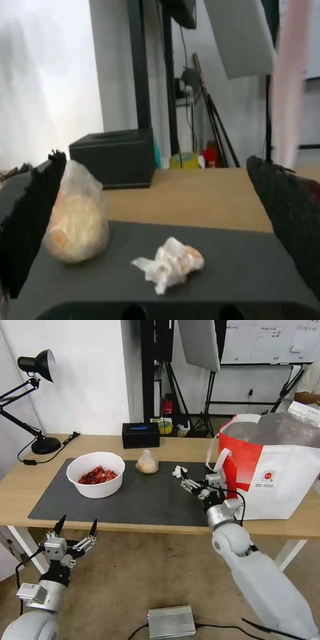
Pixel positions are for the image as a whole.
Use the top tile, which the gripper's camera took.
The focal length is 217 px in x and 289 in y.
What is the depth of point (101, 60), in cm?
67.6
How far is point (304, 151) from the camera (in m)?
2.421
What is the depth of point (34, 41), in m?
0.706
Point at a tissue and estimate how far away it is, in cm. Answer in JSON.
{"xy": [170, 263], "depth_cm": 25.2}
